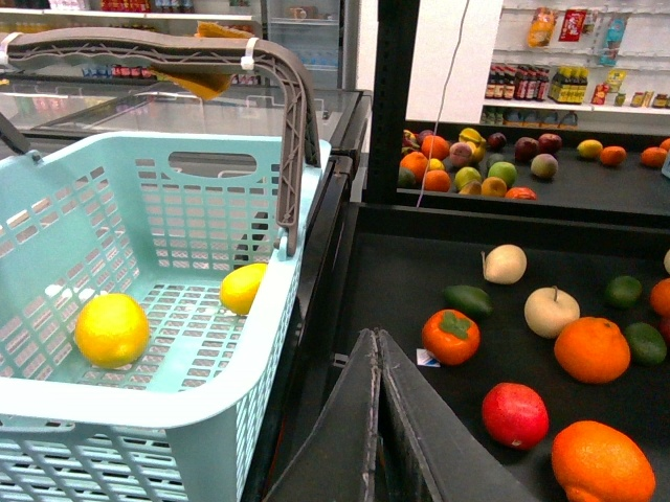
Horizontal and vertical move so the jaws point at the teal basket @ 157,403?
(A) 79 millimetres left; 63 millimetres down
(B) 79 millimetres left; 63 millimetres up
(C) 79 millimetres right; 63 millimetres down
(D) 79 millimetres right; 63 millimetres up
A

How far is the teal basket @ 157,403 beyond where the jaws currently end, along the gripper axis?
(A) 18 millimetres
(B) 35 millimetres
(C) 5 millimetres
(D) 9 millimetres
B

